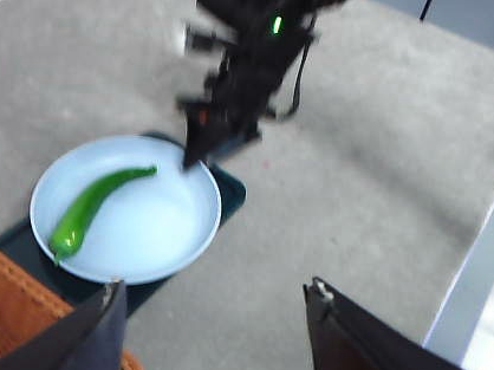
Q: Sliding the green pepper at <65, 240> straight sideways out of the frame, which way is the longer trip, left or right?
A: right
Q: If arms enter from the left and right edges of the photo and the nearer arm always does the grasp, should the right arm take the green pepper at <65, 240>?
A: no
